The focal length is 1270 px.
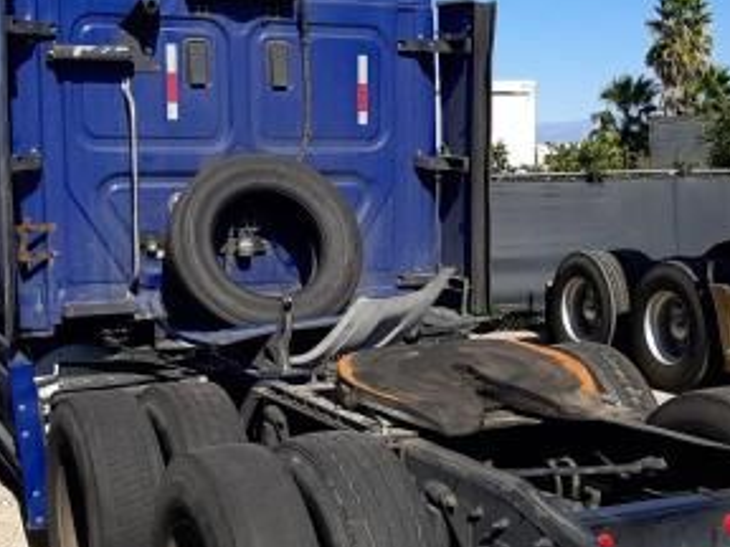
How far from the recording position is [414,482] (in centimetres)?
391

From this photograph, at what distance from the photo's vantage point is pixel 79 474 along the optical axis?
500cm

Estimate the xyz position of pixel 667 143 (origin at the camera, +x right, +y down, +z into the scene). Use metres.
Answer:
(7.24, -3.12, 30.43)

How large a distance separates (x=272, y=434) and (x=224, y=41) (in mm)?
2040

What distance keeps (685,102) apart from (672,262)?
1299 inches

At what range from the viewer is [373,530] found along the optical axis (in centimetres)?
360

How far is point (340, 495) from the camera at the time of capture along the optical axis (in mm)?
3688

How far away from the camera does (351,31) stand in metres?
6.42

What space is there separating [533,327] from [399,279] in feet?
22.7

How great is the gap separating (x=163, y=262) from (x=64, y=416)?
1111mm

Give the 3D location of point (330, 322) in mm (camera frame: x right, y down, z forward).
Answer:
(-158, 229, 5877)

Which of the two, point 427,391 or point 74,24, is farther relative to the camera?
point 74,24

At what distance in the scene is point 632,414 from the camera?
4.74 m

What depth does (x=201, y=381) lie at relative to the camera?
5.42 meters

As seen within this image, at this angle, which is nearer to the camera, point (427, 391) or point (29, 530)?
point (427, 391)

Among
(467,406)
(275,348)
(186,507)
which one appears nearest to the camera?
(186,507)

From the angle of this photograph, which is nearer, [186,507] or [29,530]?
[186,507]

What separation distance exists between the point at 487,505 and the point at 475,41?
3.28m

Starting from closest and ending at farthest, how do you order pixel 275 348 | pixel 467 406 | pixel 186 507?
pixel 186 507, pixel 467 406, pixel 275 348

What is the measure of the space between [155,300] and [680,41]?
40.2 metres

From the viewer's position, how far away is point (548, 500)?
3.74 metres

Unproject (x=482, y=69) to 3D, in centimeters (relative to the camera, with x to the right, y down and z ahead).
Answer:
(59, -102, 638)

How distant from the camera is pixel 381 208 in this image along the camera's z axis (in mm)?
6595
